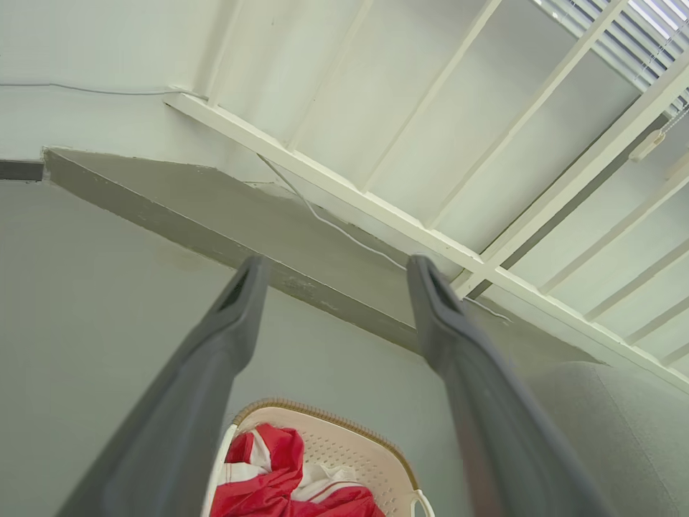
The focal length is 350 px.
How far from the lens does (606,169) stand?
965 mm

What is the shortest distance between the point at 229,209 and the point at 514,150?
2.415ft

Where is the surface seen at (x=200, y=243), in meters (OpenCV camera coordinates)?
(-0.314, -0.034, 0.744)

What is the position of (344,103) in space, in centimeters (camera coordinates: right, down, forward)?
(-0.2, -41.6, 92.1)

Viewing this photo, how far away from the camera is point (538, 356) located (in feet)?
3.730

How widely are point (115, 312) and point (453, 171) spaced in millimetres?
890

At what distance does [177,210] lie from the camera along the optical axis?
71.3cm

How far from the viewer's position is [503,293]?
1.220m

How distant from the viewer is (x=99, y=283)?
1.916 ft

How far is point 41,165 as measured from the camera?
2.094 ft

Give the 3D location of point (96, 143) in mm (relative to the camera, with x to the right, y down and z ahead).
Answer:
(-512, -238, 674)

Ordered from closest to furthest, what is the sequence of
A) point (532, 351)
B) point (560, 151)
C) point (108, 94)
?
1. point (108, 94)
2. point (560, 151)
3. point (532, 351)

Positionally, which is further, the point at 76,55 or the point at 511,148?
the point at 511,148

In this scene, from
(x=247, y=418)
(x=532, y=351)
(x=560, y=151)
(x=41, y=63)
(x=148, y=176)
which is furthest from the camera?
(x=532, y=351)

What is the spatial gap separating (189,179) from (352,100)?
46.9 cm

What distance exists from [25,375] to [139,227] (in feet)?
1.177

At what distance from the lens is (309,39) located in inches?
30.92

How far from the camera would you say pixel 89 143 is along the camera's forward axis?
66.6 centimetres

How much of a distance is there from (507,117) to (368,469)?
2.868 ft

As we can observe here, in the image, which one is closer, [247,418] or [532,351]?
[247,418]

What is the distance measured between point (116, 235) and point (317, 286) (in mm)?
432

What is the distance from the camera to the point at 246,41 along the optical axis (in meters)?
0.699

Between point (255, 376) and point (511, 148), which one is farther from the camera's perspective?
point (511, 148)
